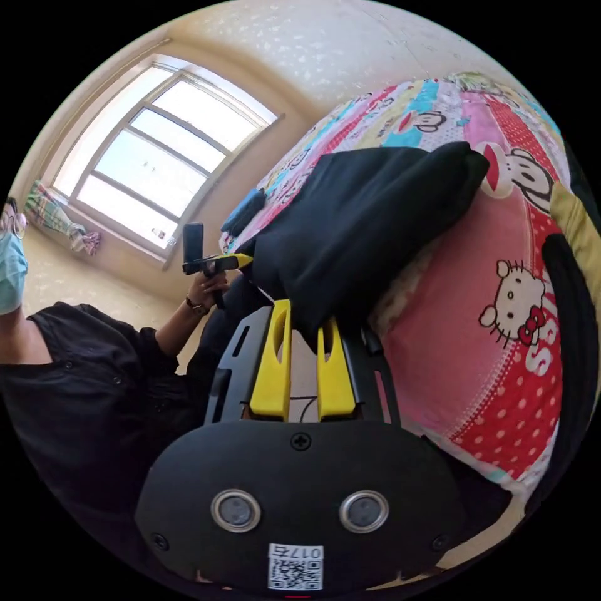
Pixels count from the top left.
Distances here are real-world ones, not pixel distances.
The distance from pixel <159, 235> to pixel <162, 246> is 12.9 cm.
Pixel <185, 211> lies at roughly 118.3 cm from the camera.
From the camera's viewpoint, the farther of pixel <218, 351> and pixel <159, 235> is pixel <159, 235>.
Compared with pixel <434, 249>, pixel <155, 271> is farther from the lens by 104.2 cm.
